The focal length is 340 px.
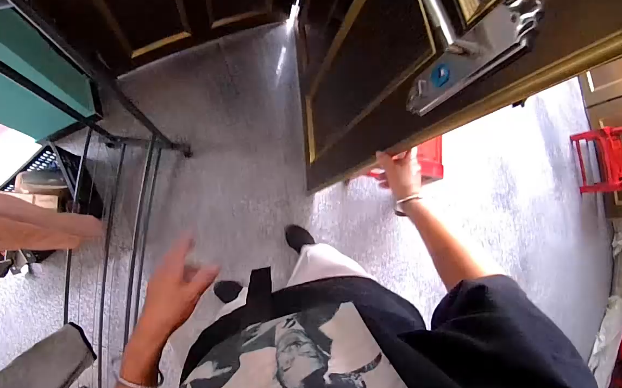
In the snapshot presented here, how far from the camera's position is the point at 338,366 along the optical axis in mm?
209

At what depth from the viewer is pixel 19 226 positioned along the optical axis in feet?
1.267

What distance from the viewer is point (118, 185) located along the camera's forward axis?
47.53 inches

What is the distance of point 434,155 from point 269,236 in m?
0.730

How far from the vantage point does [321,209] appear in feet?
4.637

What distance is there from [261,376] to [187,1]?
4.296 ft

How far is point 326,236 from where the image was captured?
4.670ft

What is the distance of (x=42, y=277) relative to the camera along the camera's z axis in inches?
44.24

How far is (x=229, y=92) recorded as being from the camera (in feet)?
4.432

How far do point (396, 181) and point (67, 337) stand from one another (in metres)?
0.824

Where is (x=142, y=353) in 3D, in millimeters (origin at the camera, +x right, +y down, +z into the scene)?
(-178, 169, 296)

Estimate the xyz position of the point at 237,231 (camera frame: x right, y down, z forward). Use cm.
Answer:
(-30.2, 15.2, 134.6)

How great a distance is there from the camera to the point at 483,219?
5.234 ft

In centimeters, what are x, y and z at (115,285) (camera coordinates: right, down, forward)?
(-81.0, 36.9, 118.4)

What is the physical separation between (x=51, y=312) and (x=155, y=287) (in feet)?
4.384

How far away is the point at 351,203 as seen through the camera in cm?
144.0
